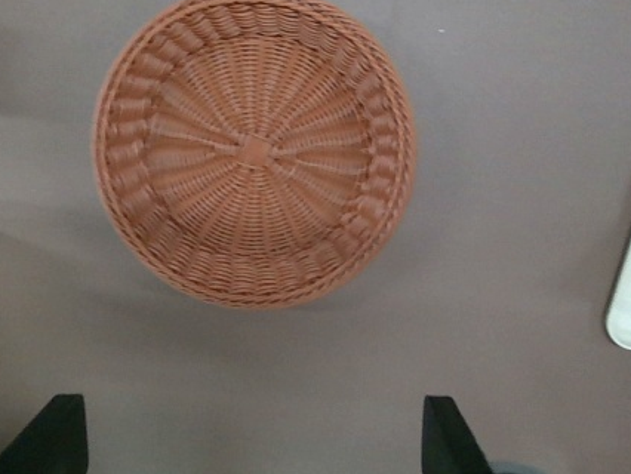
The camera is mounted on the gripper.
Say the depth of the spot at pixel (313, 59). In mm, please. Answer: approximately 542 millimetres
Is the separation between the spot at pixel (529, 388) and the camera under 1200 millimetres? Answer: yes
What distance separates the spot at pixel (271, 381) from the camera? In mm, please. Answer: approximately 631 millimetres
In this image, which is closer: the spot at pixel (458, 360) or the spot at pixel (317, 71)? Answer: the spot at pixel (317, 71)
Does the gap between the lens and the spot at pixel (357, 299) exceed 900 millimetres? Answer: no
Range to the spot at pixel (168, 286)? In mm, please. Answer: approximately 602 millimetres
